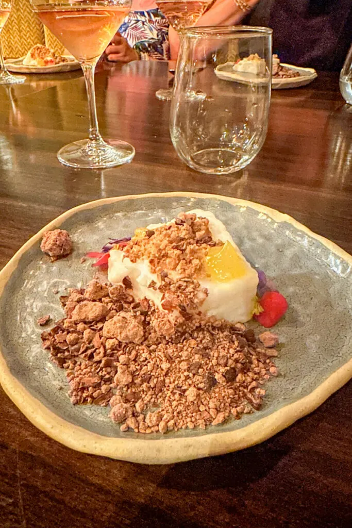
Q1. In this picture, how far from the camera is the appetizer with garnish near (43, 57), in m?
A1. About 1.51 m

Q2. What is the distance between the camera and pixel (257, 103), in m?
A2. About 0.86 m

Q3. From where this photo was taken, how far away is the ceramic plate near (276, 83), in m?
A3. About 1.28 m

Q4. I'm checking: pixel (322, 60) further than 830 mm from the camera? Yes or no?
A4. Yes

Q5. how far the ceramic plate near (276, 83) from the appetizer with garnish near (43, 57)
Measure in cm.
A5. About 62 cm

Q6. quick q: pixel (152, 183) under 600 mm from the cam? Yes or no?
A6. No

